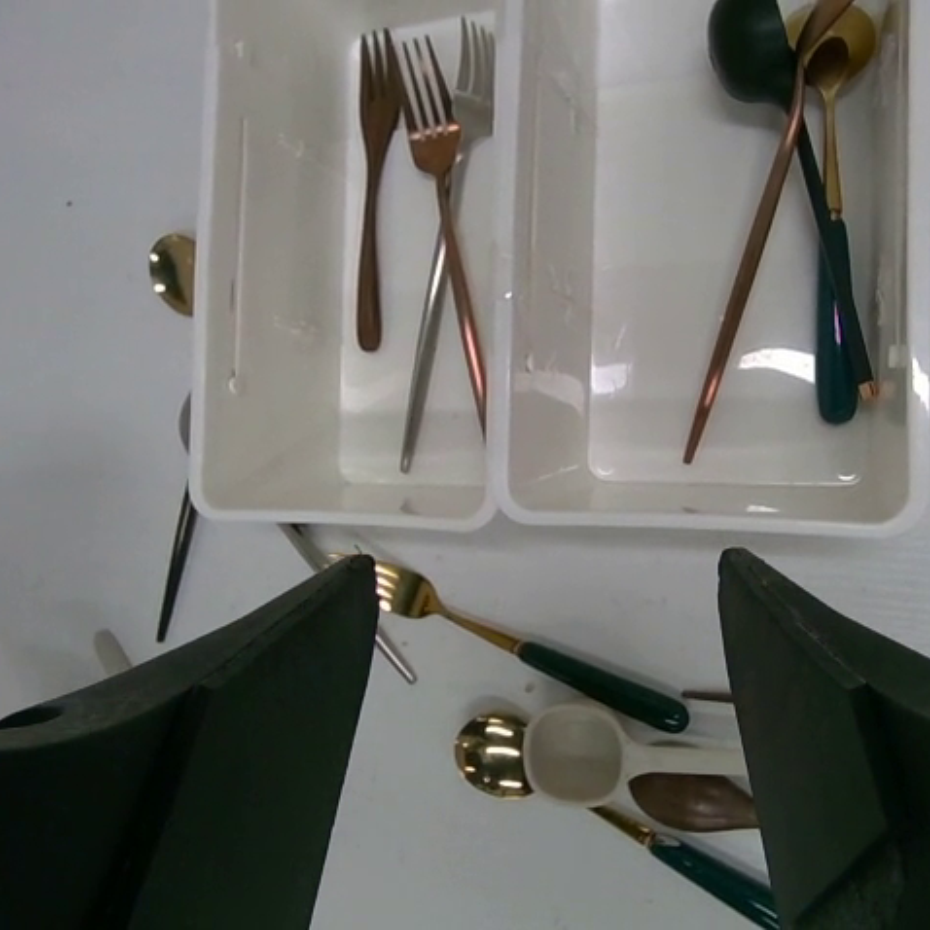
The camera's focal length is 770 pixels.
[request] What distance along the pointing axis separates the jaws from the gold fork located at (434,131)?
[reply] roughly 285 millimeters
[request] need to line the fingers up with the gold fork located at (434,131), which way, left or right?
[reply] left
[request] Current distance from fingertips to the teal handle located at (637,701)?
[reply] roughly 212 millimeters
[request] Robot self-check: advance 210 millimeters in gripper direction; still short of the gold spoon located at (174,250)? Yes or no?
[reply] yes
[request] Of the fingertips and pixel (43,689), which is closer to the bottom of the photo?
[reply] pixel (43,689)
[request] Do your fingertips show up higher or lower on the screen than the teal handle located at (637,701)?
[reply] higher
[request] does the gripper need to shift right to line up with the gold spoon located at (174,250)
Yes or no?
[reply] no
